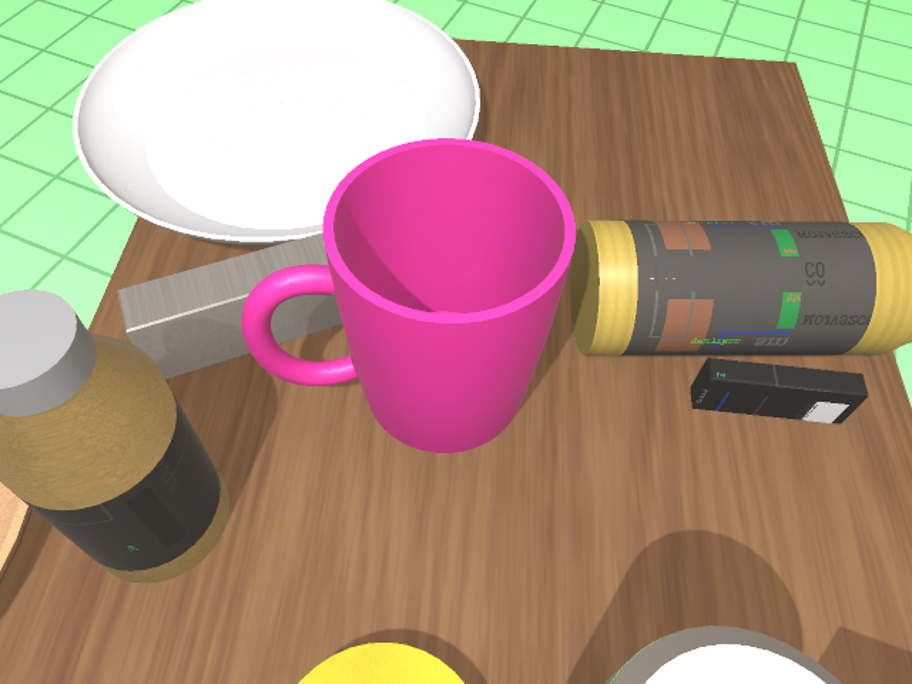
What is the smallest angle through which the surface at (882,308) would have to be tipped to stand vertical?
~35°
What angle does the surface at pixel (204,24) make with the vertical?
~47°
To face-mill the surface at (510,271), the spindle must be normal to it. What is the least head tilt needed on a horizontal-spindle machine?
~4°
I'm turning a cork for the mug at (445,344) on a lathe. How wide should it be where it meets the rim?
~74 millimetres
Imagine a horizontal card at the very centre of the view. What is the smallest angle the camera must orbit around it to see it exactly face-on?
~35°
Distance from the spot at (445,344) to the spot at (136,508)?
~104 millimetres
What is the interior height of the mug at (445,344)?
~90 millimetres
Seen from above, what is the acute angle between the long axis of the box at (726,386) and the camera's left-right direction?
~6°
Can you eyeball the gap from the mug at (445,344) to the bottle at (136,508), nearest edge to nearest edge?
~30 millimetres
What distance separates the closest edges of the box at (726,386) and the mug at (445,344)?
~70 millimetres
